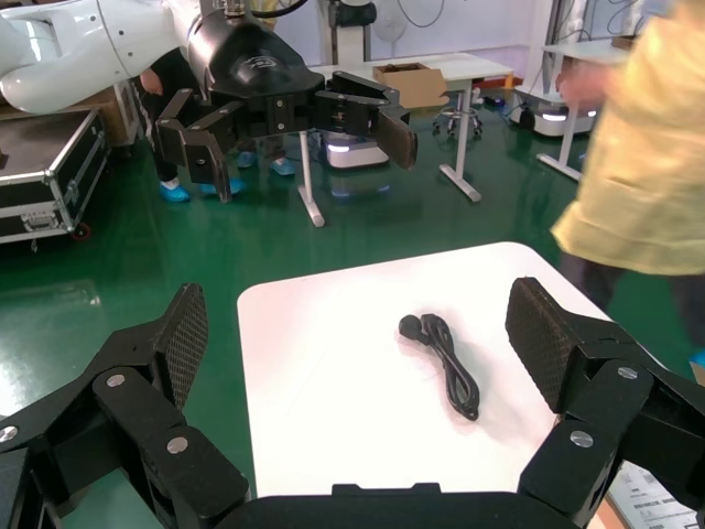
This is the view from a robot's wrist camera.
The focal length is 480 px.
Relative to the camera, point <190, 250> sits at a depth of 242 cm.
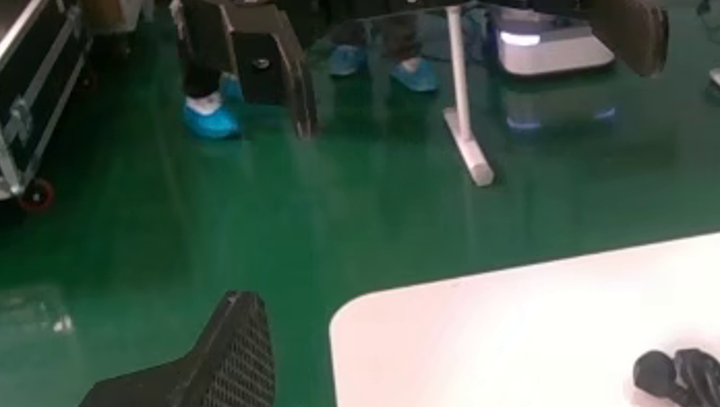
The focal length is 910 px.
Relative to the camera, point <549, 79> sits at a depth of 319 cm.
